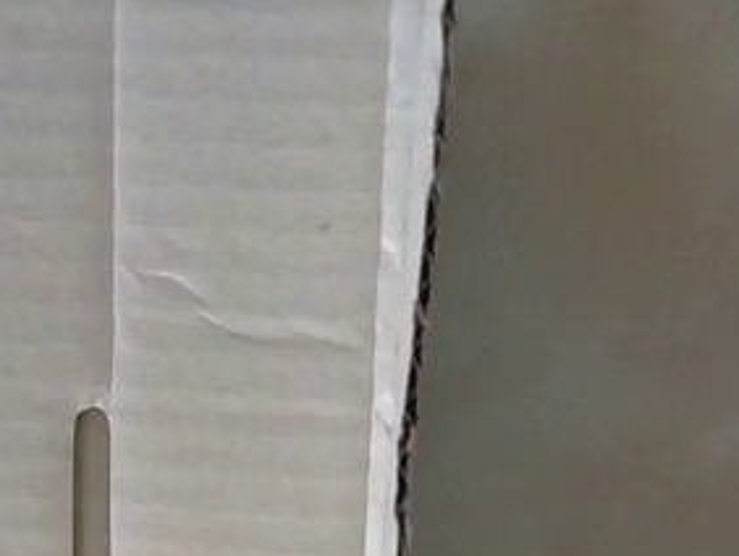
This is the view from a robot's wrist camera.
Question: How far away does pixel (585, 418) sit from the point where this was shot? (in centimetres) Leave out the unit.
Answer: 10.7

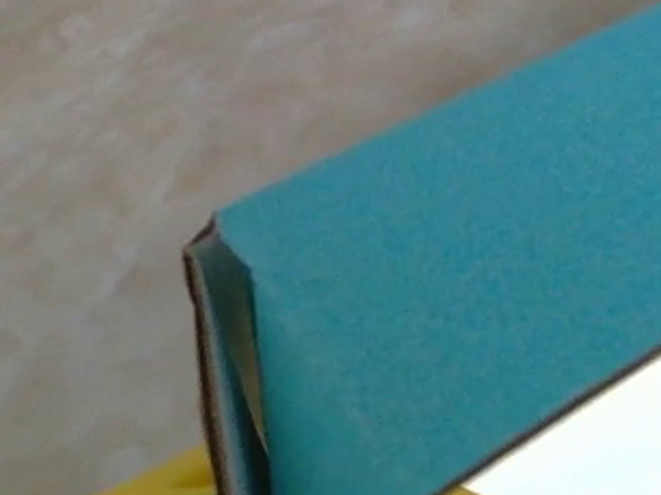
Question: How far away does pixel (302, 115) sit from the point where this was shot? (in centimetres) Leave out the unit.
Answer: 27.3

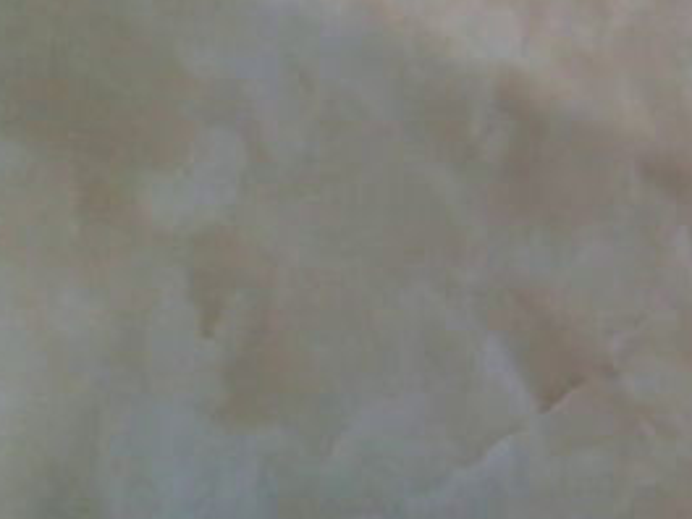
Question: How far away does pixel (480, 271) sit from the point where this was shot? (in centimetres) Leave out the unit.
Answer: 25.4

